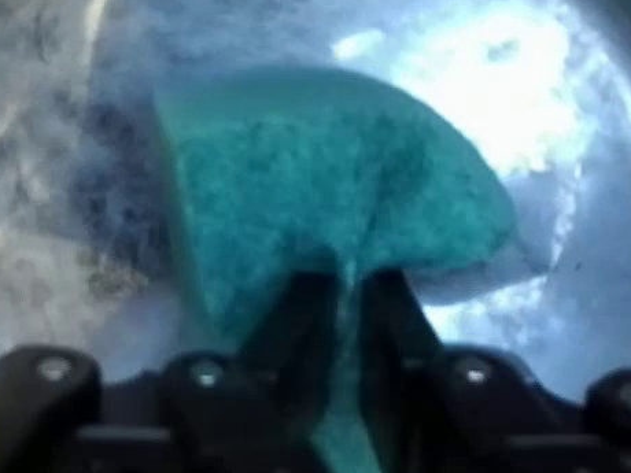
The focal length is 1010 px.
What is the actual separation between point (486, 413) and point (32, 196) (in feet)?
0.289

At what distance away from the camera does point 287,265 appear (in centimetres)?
16.0

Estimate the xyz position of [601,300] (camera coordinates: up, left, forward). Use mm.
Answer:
(-11, -50, 190)

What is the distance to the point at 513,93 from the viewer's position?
183 mm

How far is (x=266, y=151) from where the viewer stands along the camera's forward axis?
15.7cm

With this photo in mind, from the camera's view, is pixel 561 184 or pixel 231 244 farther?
pixel 561 184

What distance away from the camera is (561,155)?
0.186 m

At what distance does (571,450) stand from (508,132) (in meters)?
0.083

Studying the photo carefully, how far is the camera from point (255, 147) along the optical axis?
0.156 meters

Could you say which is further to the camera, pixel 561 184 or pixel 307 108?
pixel 561 184

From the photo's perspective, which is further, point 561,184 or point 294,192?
point 561,184

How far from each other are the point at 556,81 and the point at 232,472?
10.9 centimetres

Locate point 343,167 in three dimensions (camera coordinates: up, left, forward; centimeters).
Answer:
(1.1, -0.4, 16.0)

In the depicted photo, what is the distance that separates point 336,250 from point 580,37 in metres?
0.061

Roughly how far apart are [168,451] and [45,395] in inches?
0.65

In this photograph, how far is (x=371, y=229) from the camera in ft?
0.531

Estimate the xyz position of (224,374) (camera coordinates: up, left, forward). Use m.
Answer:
(-0.017, 0.011, 0.124)

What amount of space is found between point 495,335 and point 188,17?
0.077m

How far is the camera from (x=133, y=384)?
121 millimetres

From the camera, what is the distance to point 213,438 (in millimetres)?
109

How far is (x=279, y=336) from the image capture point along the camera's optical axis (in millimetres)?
143
